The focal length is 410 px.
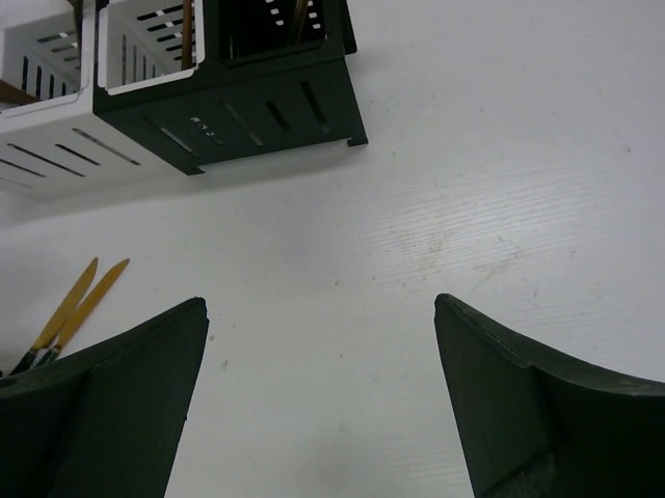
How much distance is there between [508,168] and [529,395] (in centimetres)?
31.8

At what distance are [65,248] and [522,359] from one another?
48.1 cm

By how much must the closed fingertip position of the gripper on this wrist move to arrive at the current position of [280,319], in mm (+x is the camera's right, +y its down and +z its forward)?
(-44, 42, 225)

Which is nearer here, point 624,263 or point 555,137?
point 624,263

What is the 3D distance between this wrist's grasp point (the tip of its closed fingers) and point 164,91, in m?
0.220

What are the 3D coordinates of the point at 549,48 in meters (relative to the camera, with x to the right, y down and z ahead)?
(0.194, -0.185, 0.368)

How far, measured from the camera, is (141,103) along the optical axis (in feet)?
0.946

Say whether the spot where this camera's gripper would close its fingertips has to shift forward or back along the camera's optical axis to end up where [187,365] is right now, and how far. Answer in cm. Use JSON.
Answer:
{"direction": "back", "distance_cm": 2.1}

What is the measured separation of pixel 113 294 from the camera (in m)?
0.414

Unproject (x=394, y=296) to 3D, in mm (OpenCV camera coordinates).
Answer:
(52, 38, 356)

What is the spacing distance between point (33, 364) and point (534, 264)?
0.492 metres

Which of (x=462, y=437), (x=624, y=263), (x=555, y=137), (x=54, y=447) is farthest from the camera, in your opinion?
(x=555, y=137)

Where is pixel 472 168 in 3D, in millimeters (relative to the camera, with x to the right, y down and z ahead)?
(122, -74, 362)

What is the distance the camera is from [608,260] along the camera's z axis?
326 mm

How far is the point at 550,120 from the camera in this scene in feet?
1.167

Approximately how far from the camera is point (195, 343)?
0.136 metres

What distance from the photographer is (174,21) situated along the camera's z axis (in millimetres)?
336

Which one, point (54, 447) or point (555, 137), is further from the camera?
point (555, 137)

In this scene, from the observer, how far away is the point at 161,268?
40.8 cm

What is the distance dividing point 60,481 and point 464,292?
31.6 cm

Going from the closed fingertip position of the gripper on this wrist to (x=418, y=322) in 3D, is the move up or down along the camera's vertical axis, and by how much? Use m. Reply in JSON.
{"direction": "down", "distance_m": 0.040}

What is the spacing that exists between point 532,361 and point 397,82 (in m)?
0.360

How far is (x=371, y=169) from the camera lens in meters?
0.381

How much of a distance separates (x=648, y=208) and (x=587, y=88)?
0.115 m

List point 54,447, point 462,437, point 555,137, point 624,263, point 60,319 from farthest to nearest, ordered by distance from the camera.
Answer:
point 60,319, point 555,137, point 624,263, point 462,437, point 54,447

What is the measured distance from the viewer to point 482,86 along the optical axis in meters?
0.374

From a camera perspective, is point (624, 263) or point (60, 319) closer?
point (624, 263)
